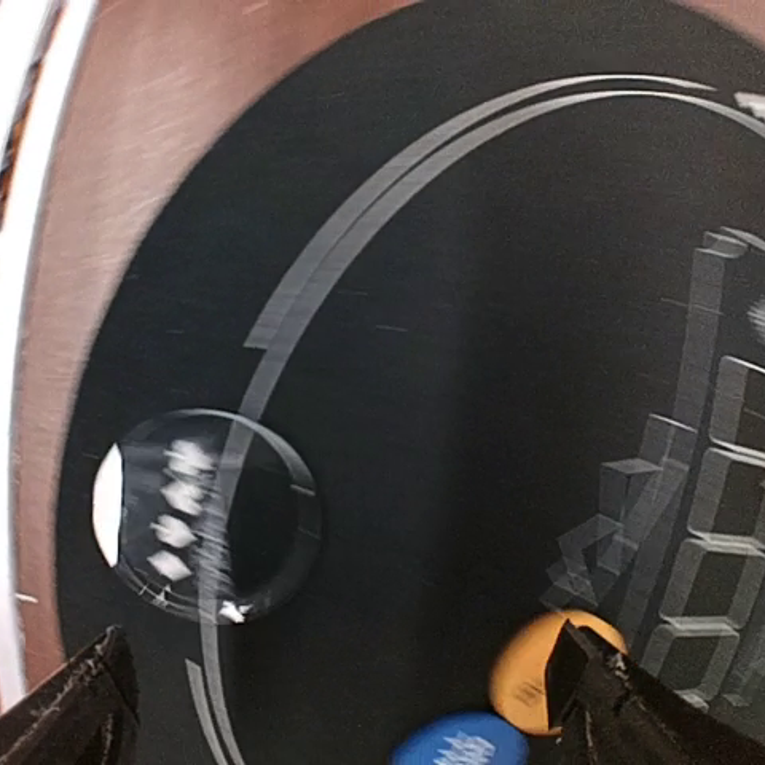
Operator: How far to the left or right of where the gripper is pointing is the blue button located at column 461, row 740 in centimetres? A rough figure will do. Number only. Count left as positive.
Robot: -4
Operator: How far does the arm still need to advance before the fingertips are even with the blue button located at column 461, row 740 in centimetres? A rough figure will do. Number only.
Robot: 3
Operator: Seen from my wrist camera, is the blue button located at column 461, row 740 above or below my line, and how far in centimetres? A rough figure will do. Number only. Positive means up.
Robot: -9
